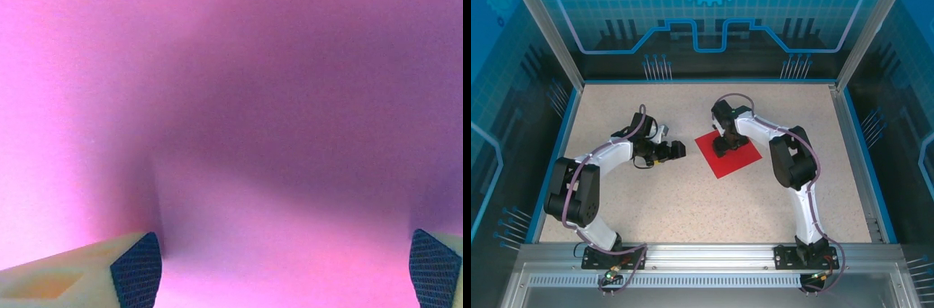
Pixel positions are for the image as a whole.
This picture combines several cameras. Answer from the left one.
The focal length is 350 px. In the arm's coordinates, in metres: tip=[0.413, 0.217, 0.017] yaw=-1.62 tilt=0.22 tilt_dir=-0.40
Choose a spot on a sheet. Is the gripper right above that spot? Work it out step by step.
Sheet: pixel (279, 78)
Spot straight below the gripper: (283, 236)
Gap right in the picture ~ 0.000 m
Gap up in the picture ~ 0.045 m
Picture right, in the arm's axes = (cos(yaw), sin(yaw)) = (cos(-1.62), sin(-1.62)) = (-0.049, -0.999)
Picture up, in the arm's axes = (-sin(yaw), cos(yaw)) = (0.999, -0.049)
Move = gap right * picture right + gap up * picture up = 0.000 * (-0.049, -0.999) + 0.045 * (0.999, -0.049) = (0.045, -0.002) m
Goal = tip + move = (0.413, 0.217) + (0.045, -0.002) = (0.458, 0.215) m
Distance to move = sqrt(0.045**2 + (-0.002)**2) = 0.045 m
Lined up (within 0.02 m)? 0.045 >= 0.02, so no
